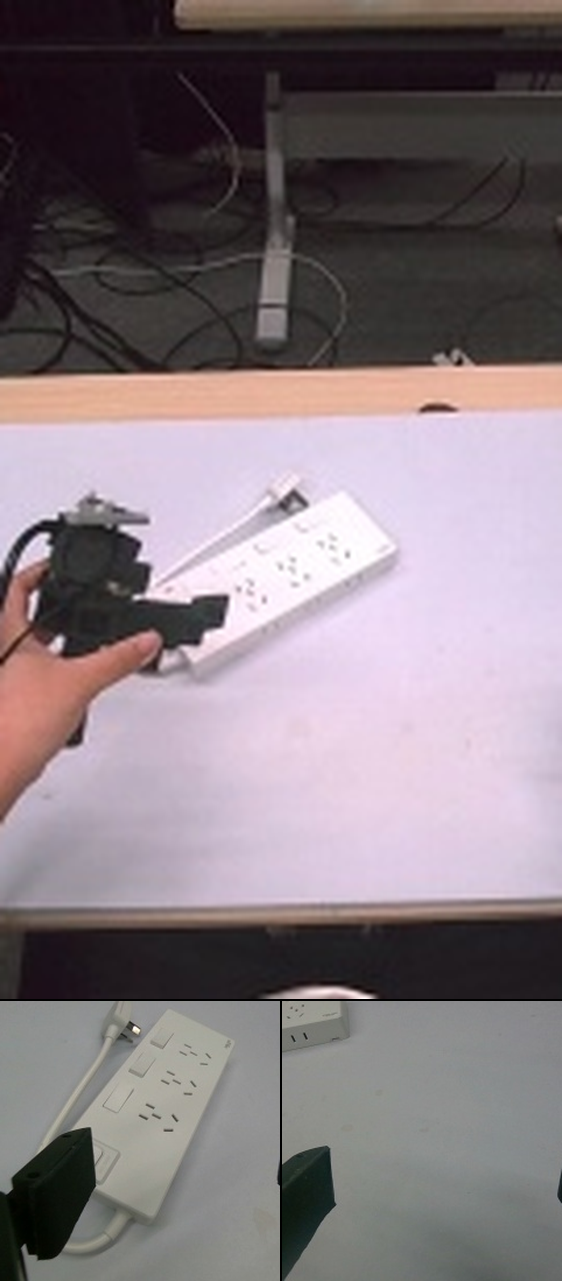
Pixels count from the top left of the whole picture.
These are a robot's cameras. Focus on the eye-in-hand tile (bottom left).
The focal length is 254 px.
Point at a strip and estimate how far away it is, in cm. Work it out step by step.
Position in the image: (156, 1111)
Opposite edges: (82, 1114), (181, 1160)
Span in pixels = √((181 - 82)² + (1160 - 1114)²) = 109 px
Real span ≈ 8.6 cm
Distance = focal length · real span / span in pixels = 254 · 8.6 / 109 = 20.0 cm
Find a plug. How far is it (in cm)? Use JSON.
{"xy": [121, 1019], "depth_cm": 24.7}
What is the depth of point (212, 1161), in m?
0.230
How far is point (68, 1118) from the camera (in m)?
0.221
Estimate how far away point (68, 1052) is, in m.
0.254
